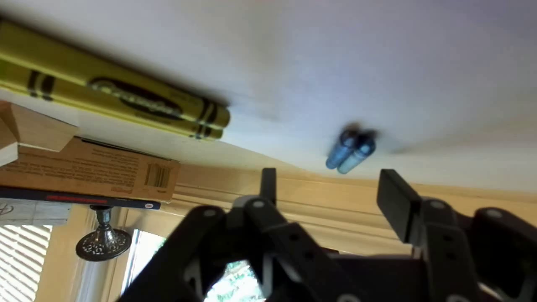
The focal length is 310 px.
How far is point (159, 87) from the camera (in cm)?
9.5
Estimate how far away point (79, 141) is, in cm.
29.8
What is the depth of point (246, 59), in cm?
7.4
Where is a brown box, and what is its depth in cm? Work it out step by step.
Pixel: (92, 169)
Edges: (86, 193), (92, 143)
Span in the image = sqrt((92 - 86)^2 + (193 - 143)^2) = 50 px
Physical span ≈ 5.1 cm
Depth = focal length * physical span / span in the image = 310 * 5.1 / 50 = 31.6 cm
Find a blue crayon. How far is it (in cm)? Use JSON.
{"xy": [344, 147], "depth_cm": 13.3}
